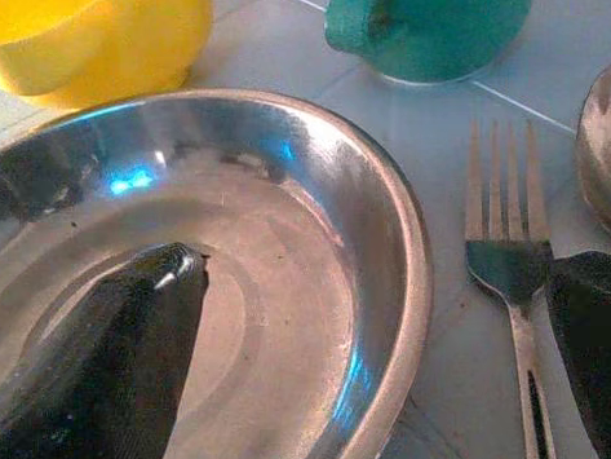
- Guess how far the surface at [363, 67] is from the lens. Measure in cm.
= 23.0
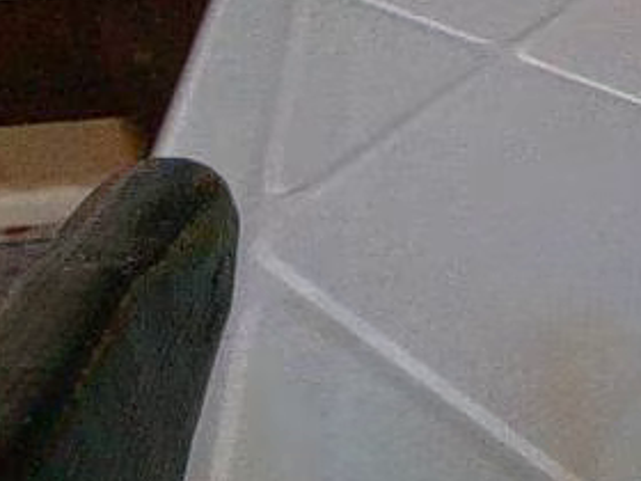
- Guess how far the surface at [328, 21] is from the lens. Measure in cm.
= 28.6
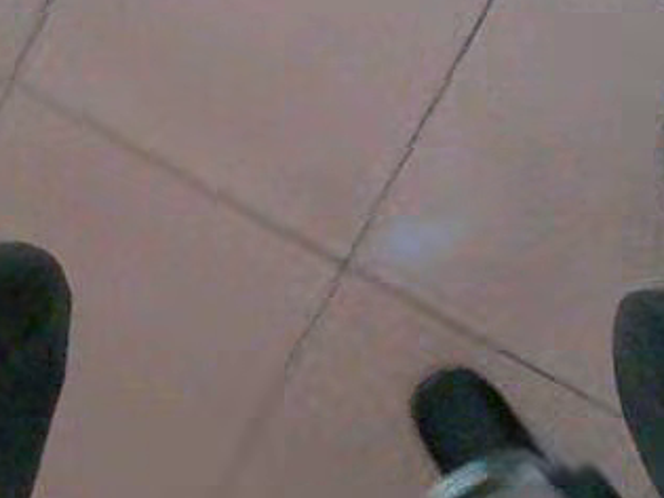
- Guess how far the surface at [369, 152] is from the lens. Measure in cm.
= 63.7
